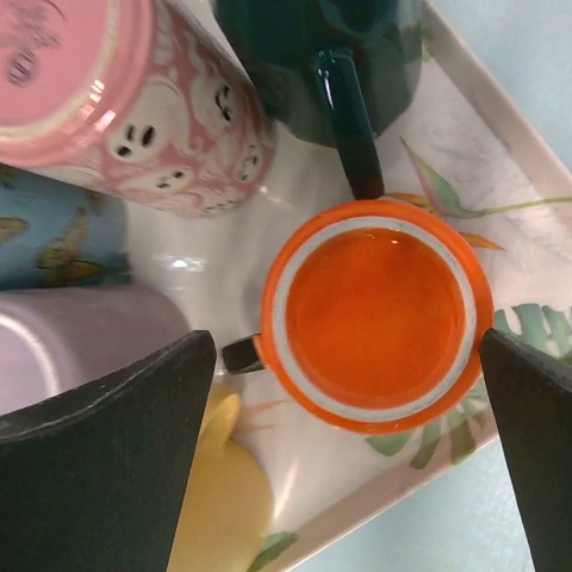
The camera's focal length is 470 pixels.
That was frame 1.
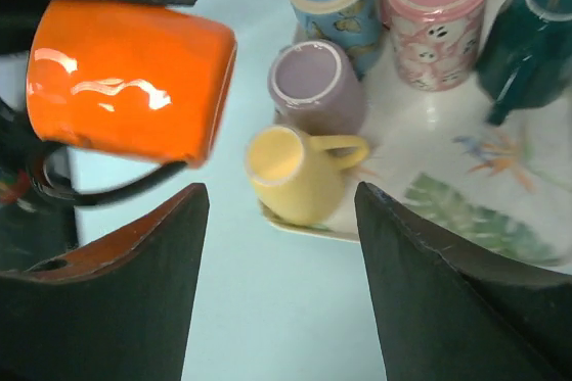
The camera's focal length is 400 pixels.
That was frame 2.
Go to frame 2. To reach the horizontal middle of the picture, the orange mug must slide right.
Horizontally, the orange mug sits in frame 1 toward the right.
